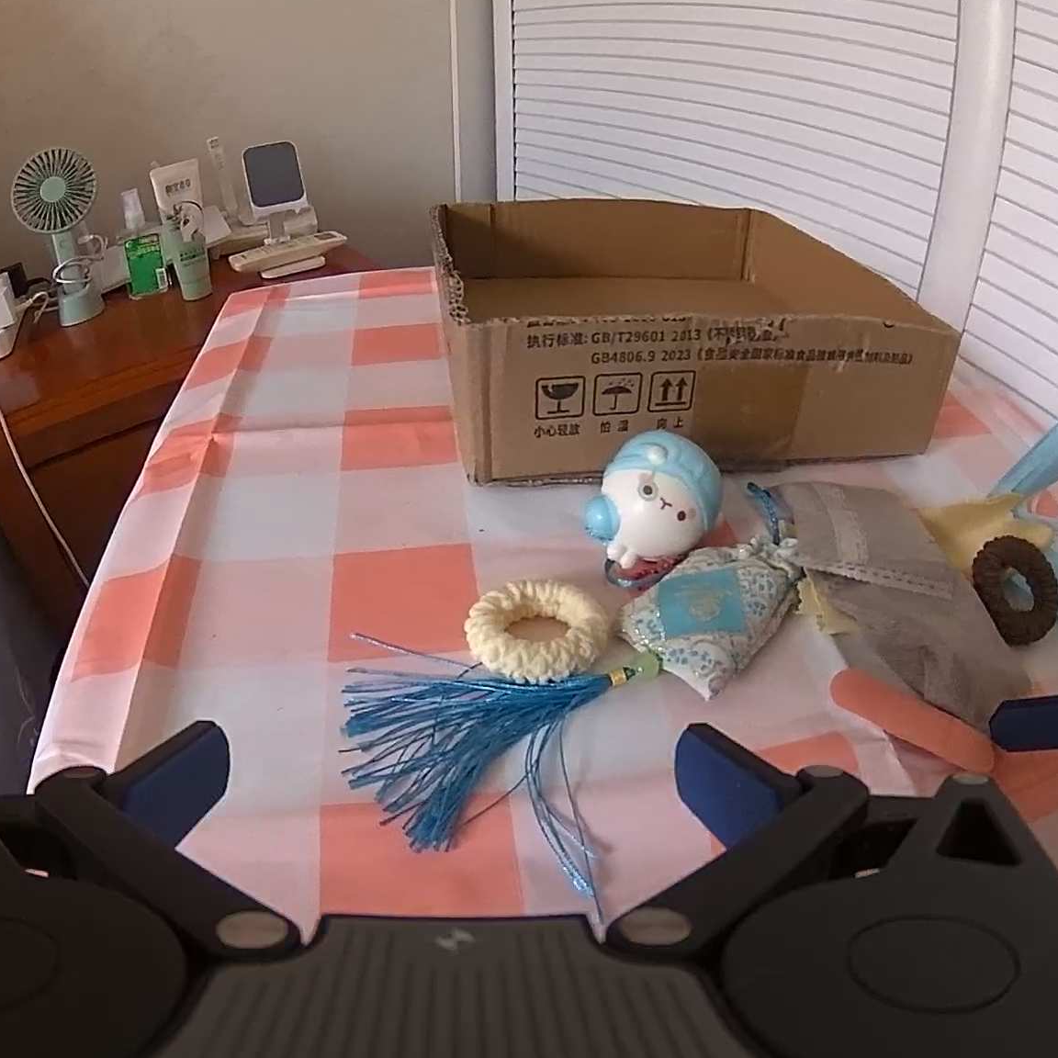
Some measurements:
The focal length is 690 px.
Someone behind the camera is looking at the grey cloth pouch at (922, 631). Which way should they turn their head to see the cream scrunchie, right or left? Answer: left
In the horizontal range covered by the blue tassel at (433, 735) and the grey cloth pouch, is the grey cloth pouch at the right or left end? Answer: right
